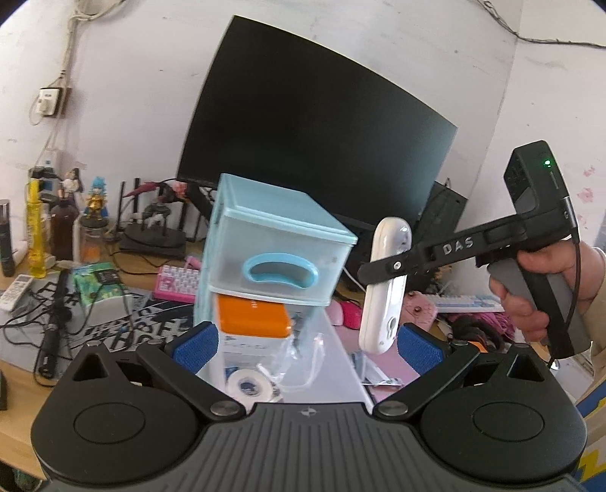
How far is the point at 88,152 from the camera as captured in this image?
24.06 inches

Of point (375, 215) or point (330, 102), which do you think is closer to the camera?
point (330, 102)

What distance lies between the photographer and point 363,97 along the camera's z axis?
51.1 cm

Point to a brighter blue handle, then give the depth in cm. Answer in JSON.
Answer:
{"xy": [279, 275], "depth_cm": 33.5}

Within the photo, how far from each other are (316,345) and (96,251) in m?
0.57

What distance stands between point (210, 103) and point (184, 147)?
96mm

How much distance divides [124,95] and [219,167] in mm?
470

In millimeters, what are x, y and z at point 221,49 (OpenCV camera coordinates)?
(-160, -378, 388)

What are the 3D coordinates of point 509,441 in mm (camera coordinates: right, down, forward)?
(42, 39, 39)

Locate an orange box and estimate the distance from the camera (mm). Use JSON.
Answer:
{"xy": [252, 316], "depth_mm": 314}

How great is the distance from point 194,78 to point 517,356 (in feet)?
2.87

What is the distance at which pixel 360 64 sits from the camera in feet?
1.55

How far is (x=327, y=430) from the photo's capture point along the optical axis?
0.173ft

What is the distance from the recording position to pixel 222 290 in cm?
31.7

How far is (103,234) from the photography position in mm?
541

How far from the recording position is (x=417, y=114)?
0.56 m

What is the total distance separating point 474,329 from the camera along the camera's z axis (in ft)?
2.36

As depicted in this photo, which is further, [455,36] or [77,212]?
[455,36]

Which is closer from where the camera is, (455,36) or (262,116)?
(262,116)
